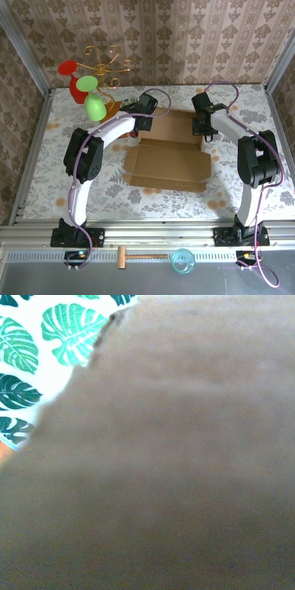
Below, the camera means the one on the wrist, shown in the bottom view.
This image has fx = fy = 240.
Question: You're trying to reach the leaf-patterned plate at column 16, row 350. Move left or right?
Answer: Left.

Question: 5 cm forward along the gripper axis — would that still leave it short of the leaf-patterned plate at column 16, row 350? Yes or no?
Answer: Yes.

